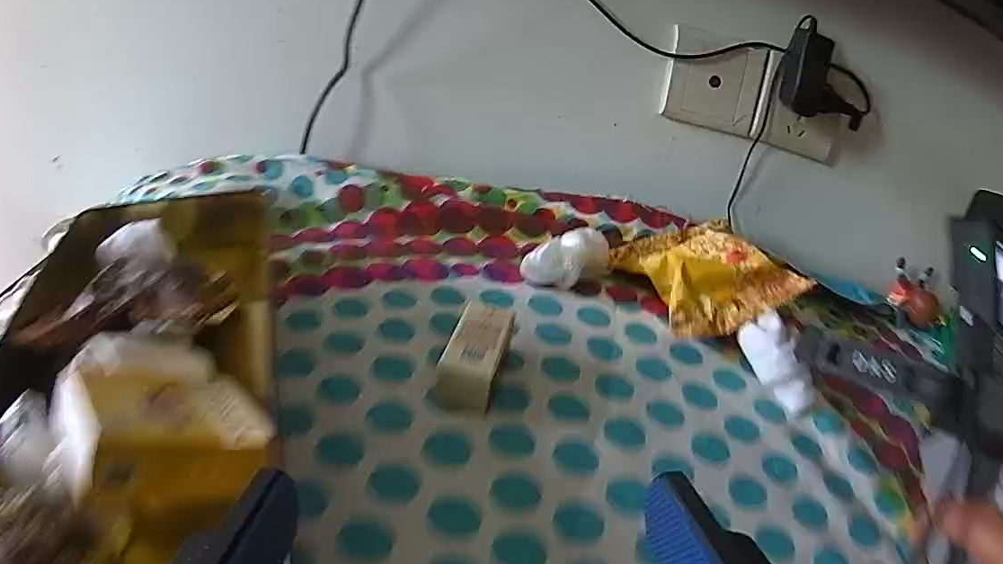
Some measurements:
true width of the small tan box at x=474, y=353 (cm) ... 3
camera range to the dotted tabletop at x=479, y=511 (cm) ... 24
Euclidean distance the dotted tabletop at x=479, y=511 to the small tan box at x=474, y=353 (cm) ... 8
